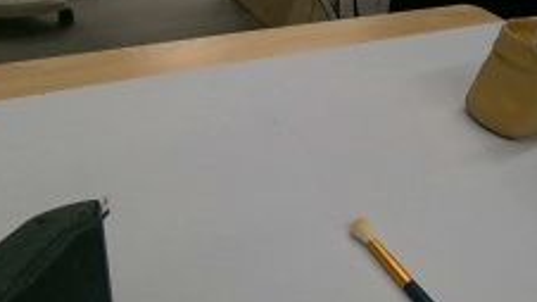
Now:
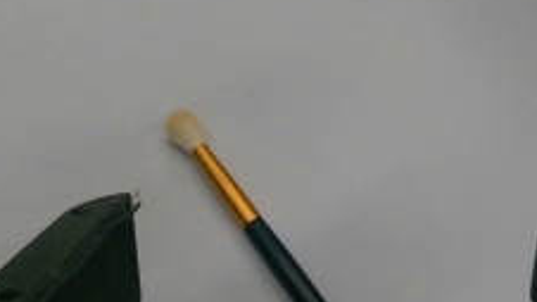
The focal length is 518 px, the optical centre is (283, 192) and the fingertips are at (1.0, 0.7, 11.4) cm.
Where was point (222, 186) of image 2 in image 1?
[389, 262]
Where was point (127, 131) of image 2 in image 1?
[318, 228]
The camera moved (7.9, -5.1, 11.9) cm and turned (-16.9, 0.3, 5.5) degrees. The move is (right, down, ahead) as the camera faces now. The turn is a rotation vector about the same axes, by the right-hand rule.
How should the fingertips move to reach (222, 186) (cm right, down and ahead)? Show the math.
In image 1: (389, 262)
Lens distortion: small
With the camera's turn undone = (389, 262) rotated by (16.9, -0.3, -5.5) degrees = (386, 98)
Parallax in x = 386 - 222 = 164 px
Pixels from centre = 386 - 283 = 103 px
Depth = (focal length × move right - pixels from centre × move ahead) / parallax = (518 × 7.9 - 103 × 11.9) / 164 = (4092.2 - 1225.7) / 164 = 2866.5 / 164 = 17.5 cm
Right of the camera = (x - centre x) × depth / focal length = (222 - 283) × 17.5 / 518 = -2.1 cm
Down from the camera = (y - centre y) × depth / focal length = (186 - 192) × 17.5 / 518 = -0.2 cm
From the fingertips = (right, down, depth) - fingertips = (-2.1, -0.2, 17.5) - (1.0, 0.7, 11.4) = (-3.1, -0.9, 6.1) cm
Between the fingers? no
